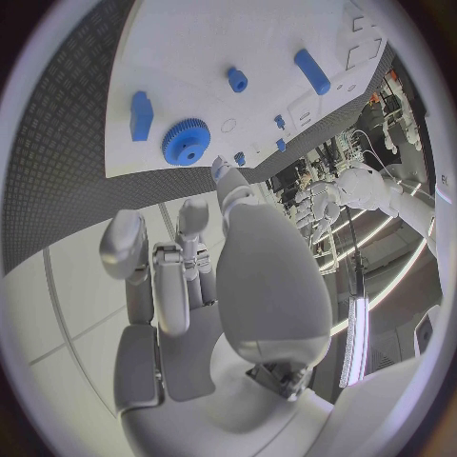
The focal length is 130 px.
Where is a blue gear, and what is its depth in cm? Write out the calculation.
Position in the image: (185, 143)
Endpoints: (167, 161), (205, 123)
Size in the image = √((205 − 167)² + (161 − 123)²) = 54 px
Real size ≈ 5.7 cm
Distance = focal length × real size / size in the image = 130 × 5.7 / 54 = 13.7 cm
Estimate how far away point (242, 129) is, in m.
0.18
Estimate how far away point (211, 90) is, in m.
0.09
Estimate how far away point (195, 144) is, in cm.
13.1
